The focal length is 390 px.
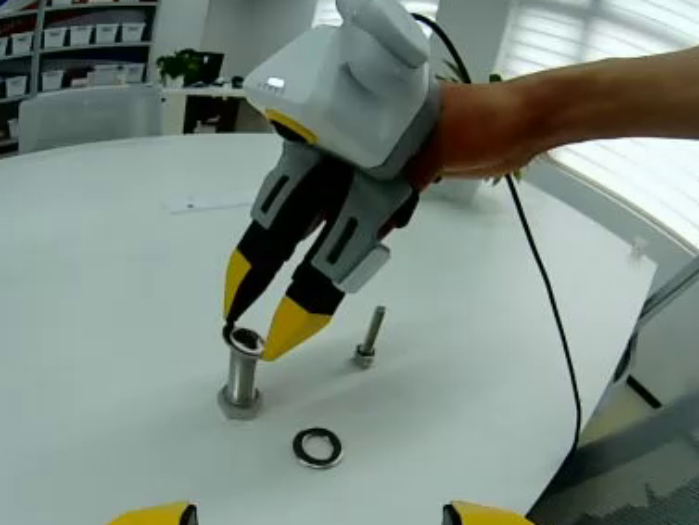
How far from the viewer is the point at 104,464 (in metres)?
0.192

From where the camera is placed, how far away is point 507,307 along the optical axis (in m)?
0.540

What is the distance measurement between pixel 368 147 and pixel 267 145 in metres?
1.032

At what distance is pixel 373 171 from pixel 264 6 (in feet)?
18.156

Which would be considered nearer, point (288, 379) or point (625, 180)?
point (288, 379)

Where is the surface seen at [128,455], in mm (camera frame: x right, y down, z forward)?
(-145, 122, 205)

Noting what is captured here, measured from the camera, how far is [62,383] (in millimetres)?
236

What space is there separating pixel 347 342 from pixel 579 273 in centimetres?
70.8

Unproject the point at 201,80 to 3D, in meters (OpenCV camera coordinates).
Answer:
(-1.321, -1.786, 3.266)

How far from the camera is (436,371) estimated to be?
14.43 inches

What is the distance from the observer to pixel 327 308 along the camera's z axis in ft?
0.721

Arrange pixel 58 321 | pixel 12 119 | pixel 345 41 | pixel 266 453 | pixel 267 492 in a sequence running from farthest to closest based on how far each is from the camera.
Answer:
pixel 12 119 > pixel 58 321 > pixel 266 453 > pixel 267 492 > pixel 345 41

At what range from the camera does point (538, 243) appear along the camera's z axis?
91.0 cm

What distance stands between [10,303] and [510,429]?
518 mm

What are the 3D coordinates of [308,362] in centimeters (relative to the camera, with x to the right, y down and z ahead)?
(-3.5, 8.7, 33.5)

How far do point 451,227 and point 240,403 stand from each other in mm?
640

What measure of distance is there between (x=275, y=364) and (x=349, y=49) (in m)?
0.257

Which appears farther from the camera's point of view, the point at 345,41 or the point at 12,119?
the point at 12,119

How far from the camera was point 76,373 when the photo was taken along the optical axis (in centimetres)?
25.0

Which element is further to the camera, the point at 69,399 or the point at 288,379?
the point at 288,379

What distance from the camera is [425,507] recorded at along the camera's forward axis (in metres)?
0.230

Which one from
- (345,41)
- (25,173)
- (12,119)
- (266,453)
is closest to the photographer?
(345,41)

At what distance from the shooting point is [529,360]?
429 millimetres
